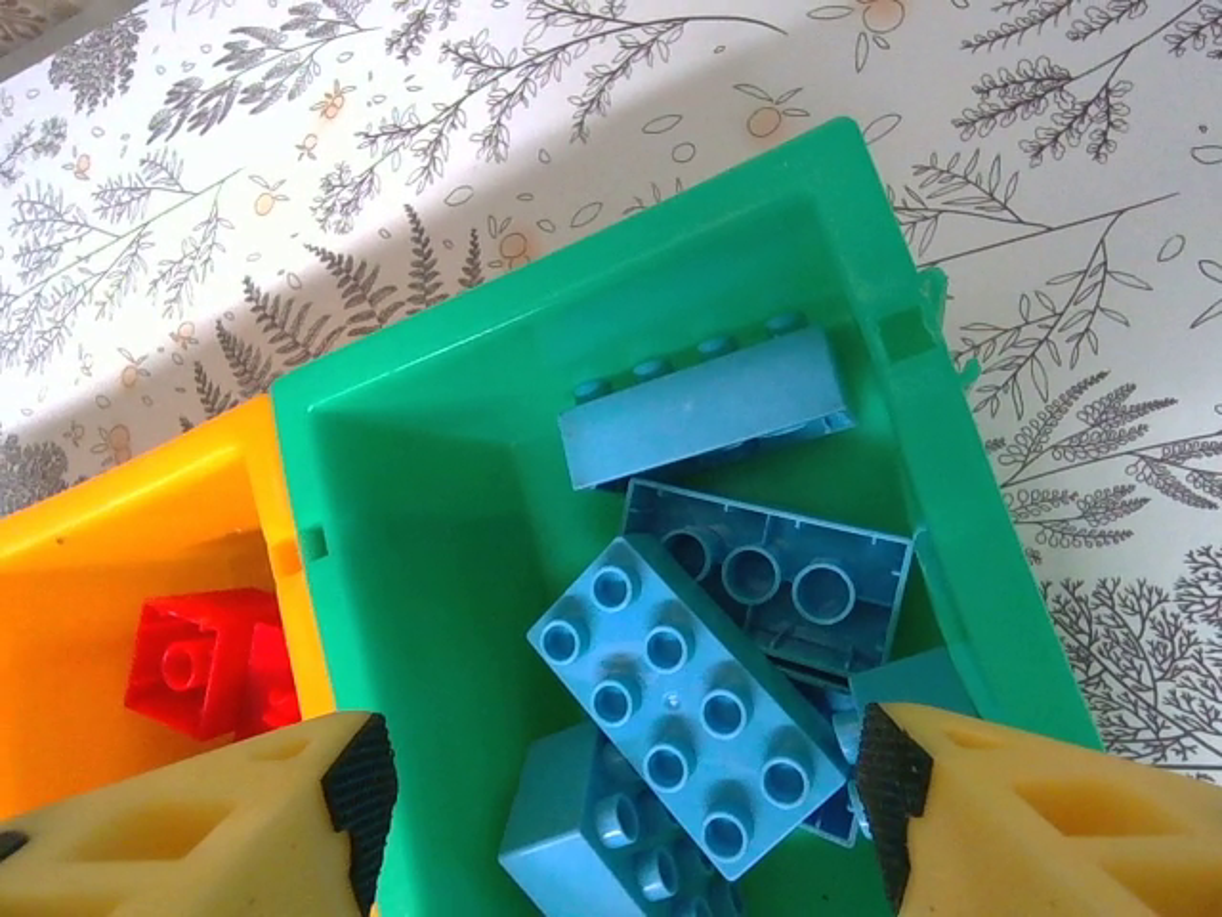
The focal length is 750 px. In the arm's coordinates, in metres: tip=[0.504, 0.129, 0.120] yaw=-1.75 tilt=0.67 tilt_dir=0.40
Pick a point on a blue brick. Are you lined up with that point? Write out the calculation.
Blue brick: at (722, 736)
Spot straight below the gripper: (736, 669)
Gap right in the picture ≈ -0.002 m
Gap up in the picture ≈ -0.012 m
Picture right, in the arm's axes = (cos(yaw), sin(yaw)) = (cos(-1.75), sin(-1.75)) = (-0.178, -0.984)
Picture up, in the arm's axes = (-sin(yaw), cos(yaw)) = (0.984, -0.178)
Move = gap right · picture right + gap up · picture up = -0.002 · (-0.178, -0.984) + (-0.012) · (0.984, -0.178) = (-0.011, 0.004) m
Goal = tip + move = (0.504, 0.129) + (-0.011, 0.004) = (0.493, 0.133) m
Length of the move = √((-0.011)² + 0.004²) = 0.012 m
Lined up (within 0.02 m)? 0.012 < 0.02, so yes
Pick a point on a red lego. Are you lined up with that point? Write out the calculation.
Red lego: at (210, 667)
Spot straight below the gripper: (736, 669)
Gap right in the picture ≈ -0.145 m
Gap up in the picture ≈ -0.008 m
Picture right, in the arm's axes = (cos(yaw), sin(yaw)) = (cos(-1.75), sin(-1.75)) = (-0.178, -0.984)
Picture up, in the arm's axes = (-sin(yaw), cos(yaw)) = (0.984, -0.178)
Move = gap right · picture right + gap up · picture up = -0.145 · (-0.178, -0.984) + (-0.008) · (0.984, -0.178) = (0.018, 0.144) m
Goal = tip + move = (0.504, 0.129) + (0.018, 0.144) = (0.522, 0.273) m
Length of the move = √(0.018² + 0.144²) = 0.145 m
Lined up (within 0.02 m)? 0.145 ≥ 0.02, so no
